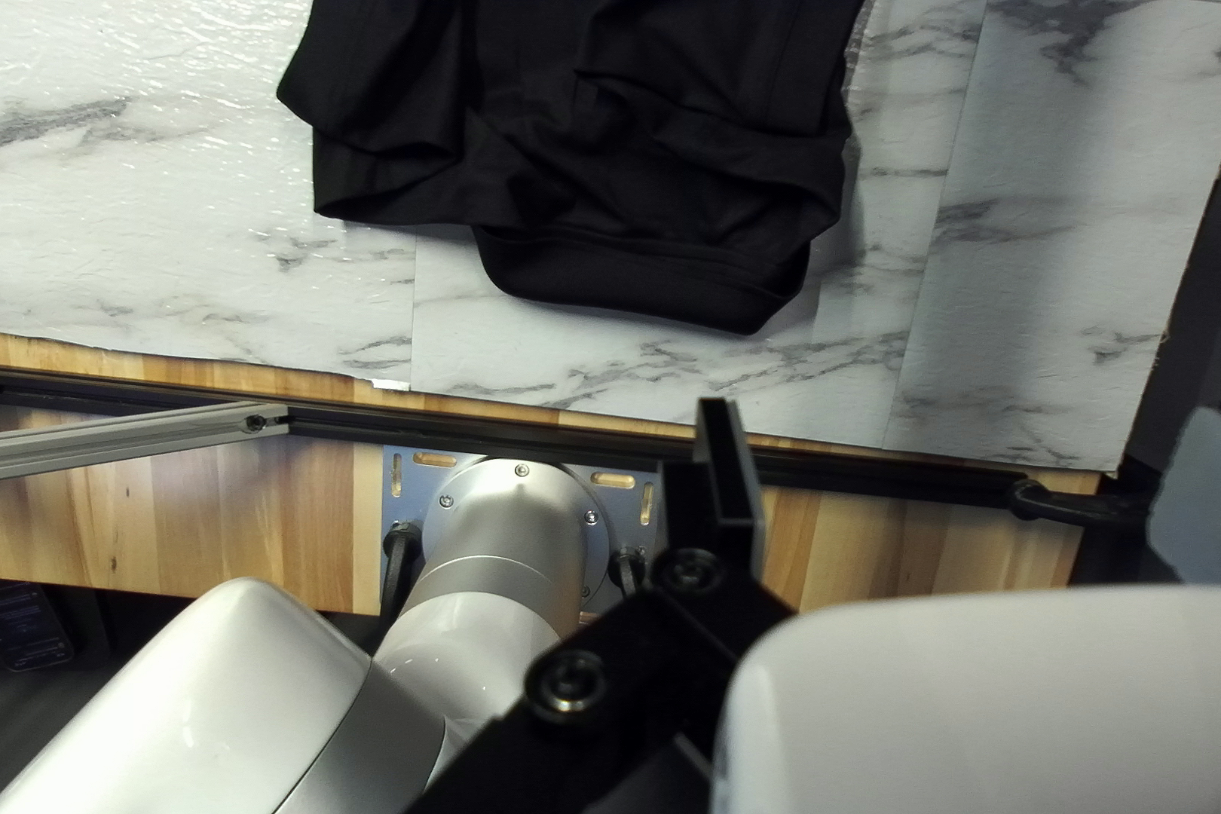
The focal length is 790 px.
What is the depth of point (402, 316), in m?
0.495
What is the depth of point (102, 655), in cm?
81.0
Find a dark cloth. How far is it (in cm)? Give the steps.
Location: (616, 131)
Endpoints: (313, 166), (843, 166)
Size in the image = 843 - 313 = 530 px
Actual size: about 29.5 cm
Distance = focal length * actual size / size in the image = 790 * 29.5 / 530 = 44.0 cm
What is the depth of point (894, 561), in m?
0.548
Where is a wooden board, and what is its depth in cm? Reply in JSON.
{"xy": [260, 507], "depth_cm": 54.4}
